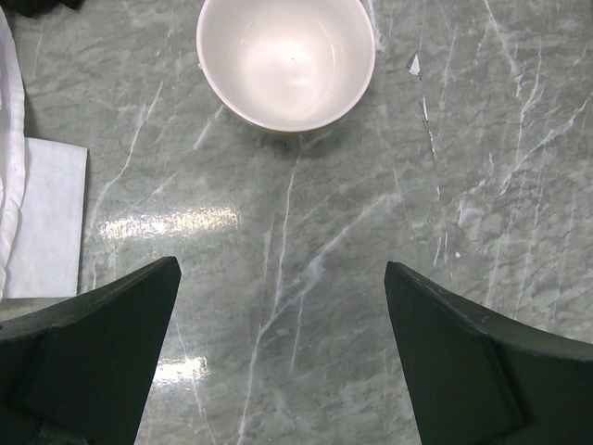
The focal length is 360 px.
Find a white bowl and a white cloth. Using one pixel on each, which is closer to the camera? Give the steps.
White bowl: at (289, 64), depth ≈ 28.5 cm
White cloth: at (42, 176), depth ≈ 24.7 cm
Depths: 24.7 < 28.5
Answer: white cloth
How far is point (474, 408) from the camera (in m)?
0.075
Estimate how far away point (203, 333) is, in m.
0.270
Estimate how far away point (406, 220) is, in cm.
29.7
